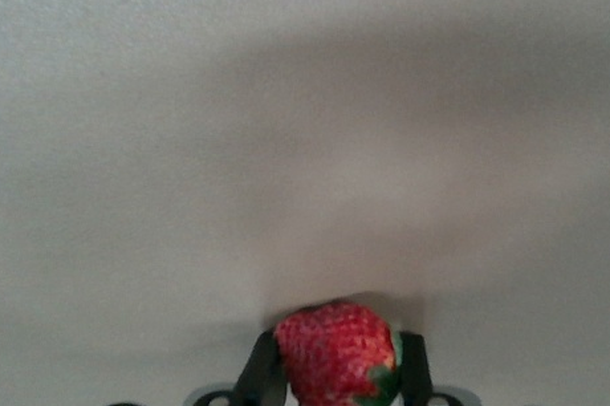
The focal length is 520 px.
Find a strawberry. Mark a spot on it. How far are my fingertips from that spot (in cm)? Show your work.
Where the fingertips would meet: pixel (344, 364), depth ≈ 16.4 cm
Strawberry: pixel (341, 353), depth ≈ 13.9 cm
Forward = object depth − fingertip depth = 13.9 − 16.4 = -2.5 cm
Right of the fingertips ≈ 0.1 cm
Down from the fingertips ≈ -1.2 cm
Total distance = √(forward² + right² + down²) = √((-2.5)² + 0.1² + (-1.2)²) = 2.8 cm
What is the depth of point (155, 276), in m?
0.147
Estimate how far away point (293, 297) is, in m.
0.151
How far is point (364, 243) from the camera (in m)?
0.145
